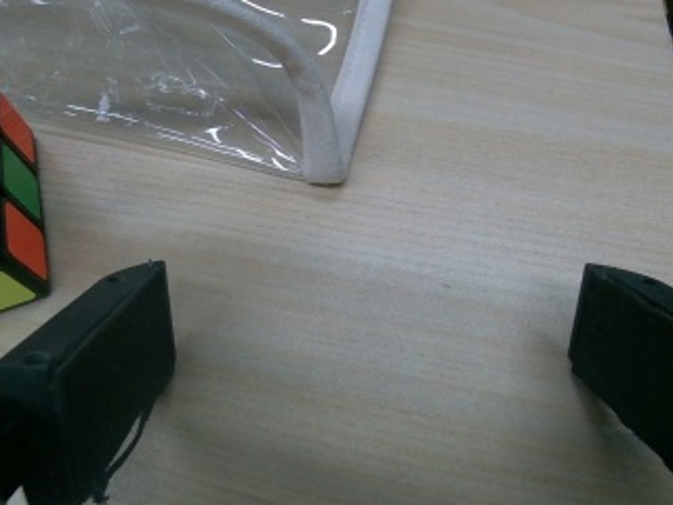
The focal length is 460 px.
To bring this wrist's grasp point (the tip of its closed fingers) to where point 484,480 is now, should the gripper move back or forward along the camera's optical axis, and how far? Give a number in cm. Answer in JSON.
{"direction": "back", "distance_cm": 2.4}

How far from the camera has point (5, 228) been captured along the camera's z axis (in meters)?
0.095

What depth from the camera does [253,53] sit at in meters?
0.148

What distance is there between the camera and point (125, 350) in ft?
0.219

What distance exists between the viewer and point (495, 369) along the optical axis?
0.099 m

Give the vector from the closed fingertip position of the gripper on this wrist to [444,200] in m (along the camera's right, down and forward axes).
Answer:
(0.021, -0.020, 0.008)

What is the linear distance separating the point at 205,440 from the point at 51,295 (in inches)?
2.03

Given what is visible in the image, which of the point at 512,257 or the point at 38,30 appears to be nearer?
the point at 512,257

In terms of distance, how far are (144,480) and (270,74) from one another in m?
0.116

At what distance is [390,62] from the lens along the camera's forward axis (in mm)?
147

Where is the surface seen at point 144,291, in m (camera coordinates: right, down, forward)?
(-0.031, 0.006, 0.072)

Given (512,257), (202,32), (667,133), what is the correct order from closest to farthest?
(512,257), (667,133), (202,32)

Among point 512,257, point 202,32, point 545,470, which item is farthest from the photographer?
point 202,32

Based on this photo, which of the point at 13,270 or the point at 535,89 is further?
the point at 535,89

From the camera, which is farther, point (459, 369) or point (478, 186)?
point (478, 186)

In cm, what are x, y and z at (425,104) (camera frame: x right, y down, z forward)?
(2.7, -4.5, 13.8)

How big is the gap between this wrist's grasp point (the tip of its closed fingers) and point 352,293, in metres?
0.007

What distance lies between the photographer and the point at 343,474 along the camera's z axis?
8.9 cm

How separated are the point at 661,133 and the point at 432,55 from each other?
0.071m

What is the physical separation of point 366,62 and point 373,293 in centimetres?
7.5

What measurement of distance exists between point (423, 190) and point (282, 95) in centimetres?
5.3

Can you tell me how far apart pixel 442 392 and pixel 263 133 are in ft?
0.276

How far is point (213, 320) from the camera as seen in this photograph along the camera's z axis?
0.104 metres

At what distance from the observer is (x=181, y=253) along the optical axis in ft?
0.368

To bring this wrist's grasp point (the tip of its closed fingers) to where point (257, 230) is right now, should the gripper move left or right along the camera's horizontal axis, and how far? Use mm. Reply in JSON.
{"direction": "left", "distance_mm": 27}

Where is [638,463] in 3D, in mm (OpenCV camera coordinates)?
(59, 42, 90)

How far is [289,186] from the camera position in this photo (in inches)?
4.82
